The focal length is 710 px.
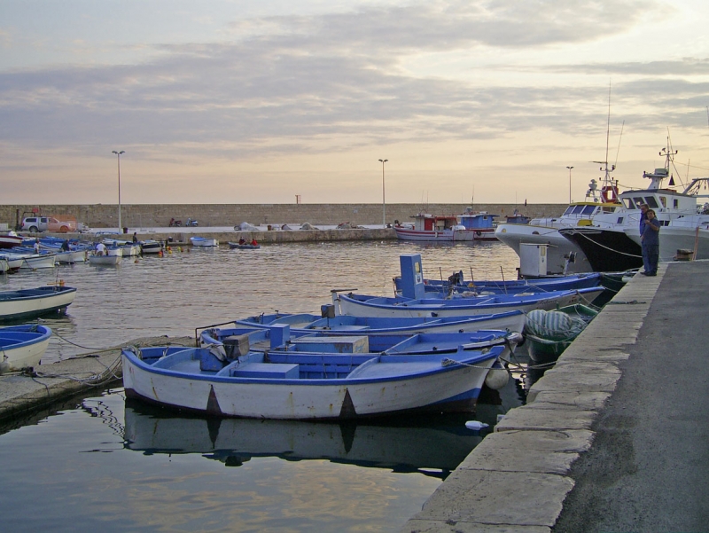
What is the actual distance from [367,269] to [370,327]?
2588 cm

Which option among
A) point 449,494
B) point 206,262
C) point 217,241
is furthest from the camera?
point 217,241

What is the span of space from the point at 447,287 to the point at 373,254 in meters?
33.3

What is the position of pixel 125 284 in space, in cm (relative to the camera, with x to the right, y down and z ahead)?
(-1070, 83, 3312)

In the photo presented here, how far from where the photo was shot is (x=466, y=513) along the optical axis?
403 cm

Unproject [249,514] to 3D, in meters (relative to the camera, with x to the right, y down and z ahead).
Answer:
(-1.09, 2.57, 7.34)

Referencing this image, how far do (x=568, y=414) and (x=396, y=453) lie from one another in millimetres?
3829

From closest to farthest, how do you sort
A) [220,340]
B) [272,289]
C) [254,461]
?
[254,461], [220,340], [272,289]

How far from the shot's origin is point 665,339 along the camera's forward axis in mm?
8906

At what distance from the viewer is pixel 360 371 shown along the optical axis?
34.4 ft

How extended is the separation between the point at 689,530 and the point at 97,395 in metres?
10.6

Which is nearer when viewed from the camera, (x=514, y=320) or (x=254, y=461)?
(x=254, y=461)

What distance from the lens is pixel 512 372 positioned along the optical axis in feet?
45.3

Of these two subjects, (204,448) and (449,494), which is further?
(204,448)

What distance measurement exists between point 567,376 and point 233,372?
531 centimetres

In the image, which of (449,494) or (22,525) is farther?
(22,525)

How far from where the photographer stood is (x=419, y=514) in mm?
4062

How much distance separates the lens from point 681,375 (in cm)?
699

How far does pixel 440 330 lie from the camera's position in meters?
13.3

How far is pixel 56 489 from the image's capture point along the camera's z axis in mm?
8188

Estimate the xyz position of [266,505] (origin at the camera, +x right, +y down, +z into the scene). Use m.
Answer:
(-0.94, 2.56, 7.58)

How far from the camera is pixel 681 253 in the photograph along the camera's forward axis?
75.6 feet

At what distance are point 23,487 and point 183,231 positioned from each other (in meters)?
69.8
